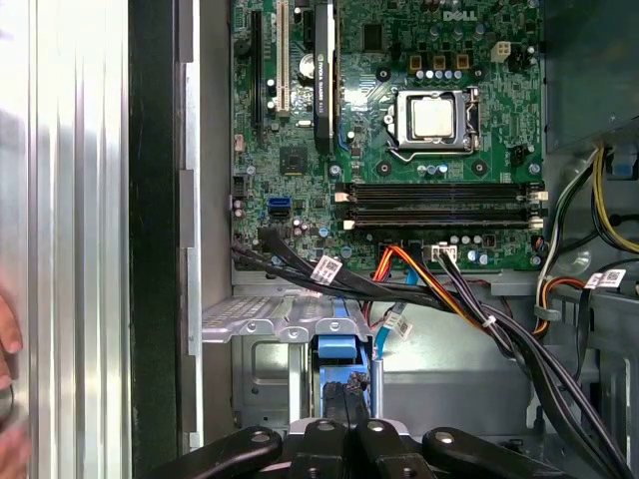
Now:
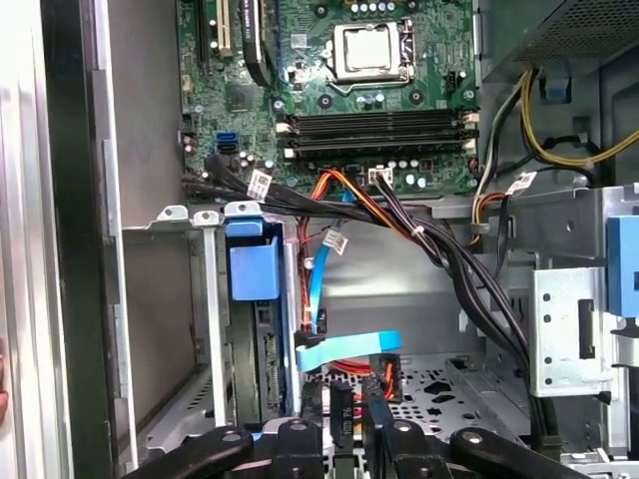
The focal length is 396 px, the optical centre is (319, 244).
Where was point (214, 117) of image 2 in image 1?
[265, 179]
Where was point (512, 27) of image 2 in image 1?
[593, 109]
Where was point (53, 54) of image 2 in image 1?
[139, 154]
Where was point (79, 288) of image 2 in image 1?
[153, 418]
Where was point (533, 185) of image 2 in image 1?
[621, 284]
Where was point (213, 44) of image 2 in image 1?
[269, 104]
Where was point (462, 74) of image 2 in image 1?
[531, 148]
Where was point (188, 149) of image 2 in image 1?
[238, 213]
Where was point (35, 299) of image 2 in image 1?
[61, 361]
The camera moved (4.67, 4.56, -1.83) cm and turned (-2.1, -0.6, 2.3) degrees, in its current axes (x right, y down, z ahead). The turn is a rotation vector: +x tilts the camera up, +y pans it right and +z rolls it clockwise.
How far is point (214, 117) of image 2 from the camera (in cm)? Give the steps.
Same point in image 1: (265, 179)
Lens distortion: small
Corrected for the turn = (265, 179) rotated by (2.1, 0.6, -2.3) degrees = (266, 166)
Disparity in x = 266 - 214 = 52 px
Pixels from centre = 266 - 319 = -53 px
Depth = (focal length × move right - pixels from centre × move ahead) / disparity = (396 × 4.67 - (-53) × (-1.83)) / 52 = (1849.32 - 96.99) / 52 = 1752.33 / 52 = 33.7 cm
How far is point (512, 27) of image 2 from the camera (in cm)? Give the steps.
Same point in image 1: (593, 109)
Lens distortion: small
Corrected for the turn = (593, 109) rotated by (2.1, 0.6, -2.3) degrees = (597, 80)
Disparity in x = 597 - 512 = 85 px
Pixels from centre = 597 - 319 = 278 px
Depth = (focal length × move right - pixels from centre × move ahead) / disparity = (396 × 4.67 - 278 × (-1.83)) / 85 = (1849.32 - (-508.74)) / 85 = 2358.06 / 85 = 27.7 cm
